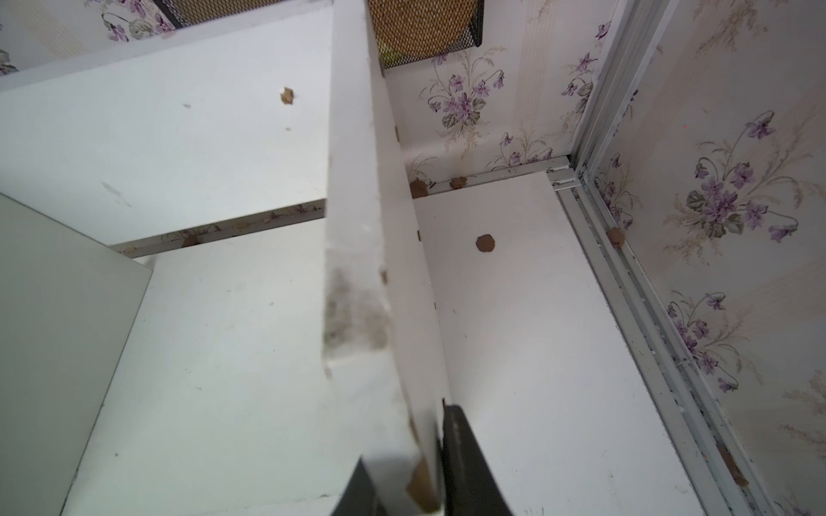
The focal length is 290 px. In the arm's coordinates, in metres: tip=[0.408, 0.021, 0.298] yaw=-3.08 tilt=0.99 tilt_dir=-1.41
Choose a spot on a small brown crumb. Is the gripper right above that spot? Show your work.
Small brown crumb: at (486, 242)
Where the gripper would land: (430, 425)
Gap right in the picture ≈ 0.067 m
Gap up in the picture ≈ 0.243 m
Picture right, in the arm's axes = (cos(yaw), sin(yaw)) = (cos(-3.08), sin(-3.08)) = (-0.998, -0.062)
Picture up, in the arm's axes = (-sin(yaw), cos(yaw)) = (0.062, -0.998)
Move = gap right × picture right + gap up × picture up = 0.067 × (-0.998, -0.062) + 0.243 × (0.062, -0.998) = (-0.052, -0.247) m
Goal = tip + move = (0.408, 0.021) + (-0.052, -0.247) = (0.356, -0.226) m
Distance to move = √((-0.052)² + (-0.247)²) = 0.252 m
Lined up (within 0.02 m)? 0.252 ≥ 0.02, so no
